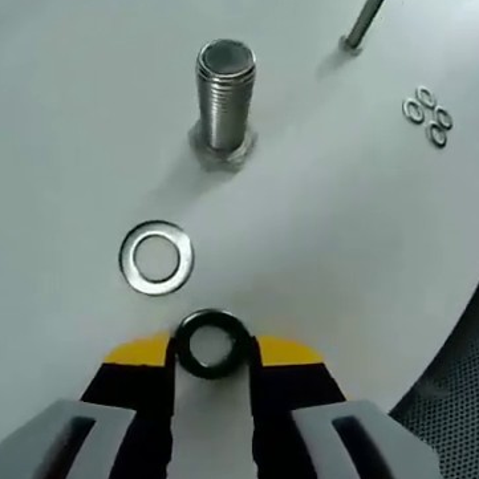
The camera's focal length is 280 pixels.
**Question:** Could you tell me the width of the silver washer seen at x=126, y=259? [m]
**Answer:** 0.038 m

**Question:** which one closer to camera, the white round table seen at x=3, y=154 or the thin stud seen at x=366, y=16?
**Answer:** the thin stud

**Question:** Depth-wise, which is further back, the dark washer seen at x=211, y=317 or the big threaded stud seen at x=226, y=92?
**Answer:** the dark washer

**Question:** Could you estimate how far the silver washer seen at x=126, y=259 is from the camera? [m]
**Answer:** 0.133 m

